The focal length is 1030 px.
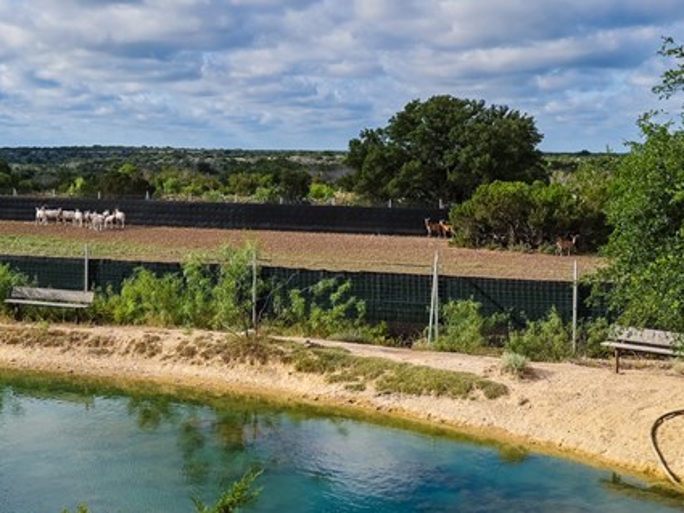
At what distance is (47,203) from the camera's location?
55.1 metres

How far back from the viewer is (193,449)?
17.0 meters

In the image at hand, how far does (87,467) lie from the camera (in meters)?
15.4

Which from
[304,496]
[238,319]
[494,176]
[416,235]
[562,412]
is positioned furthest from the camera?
[494,176]

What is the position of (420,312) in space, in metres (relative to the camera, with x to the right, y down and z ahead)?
(1.66, 1.22, 23.59)

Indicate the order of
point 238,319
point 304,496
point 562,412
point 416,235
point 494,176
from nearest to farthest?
point 304,496 < point 562,412 < point 238,319 < point 416,235 < point 494,176

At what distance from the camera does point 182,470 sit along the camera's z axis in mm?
15751

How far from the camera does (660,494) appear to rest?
1604cm

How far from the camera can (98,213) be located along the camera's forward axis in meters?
53.7

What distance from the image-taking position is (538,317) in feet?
73.9

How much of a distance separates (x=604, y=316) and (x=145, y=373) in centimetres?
951

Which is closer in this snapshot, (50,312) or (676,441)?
(676,441)

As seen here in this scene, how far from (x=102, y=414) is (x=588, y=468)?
8475 mm

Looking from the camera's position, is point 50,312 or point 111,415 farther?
point 50,312

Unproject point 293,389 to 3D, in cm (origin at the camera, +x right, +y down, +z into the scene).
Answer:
(-102, 265, 2088)

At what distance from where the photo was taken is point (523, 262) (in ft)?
132

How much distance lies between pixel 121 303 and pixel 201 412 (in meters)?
5.66

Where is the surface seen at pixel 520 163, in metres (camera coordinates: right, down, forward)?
(10.26, -5.59, 62.88)

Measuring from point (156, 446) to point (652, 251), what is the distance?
8216 mm

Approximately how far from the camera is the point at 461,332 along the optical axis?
22655 mm

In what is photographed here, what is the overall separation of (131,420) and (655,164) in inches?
390

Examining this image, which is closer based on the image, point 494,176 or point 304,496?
point 304,496

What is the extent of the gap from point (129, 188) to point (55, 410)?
55.0 metres
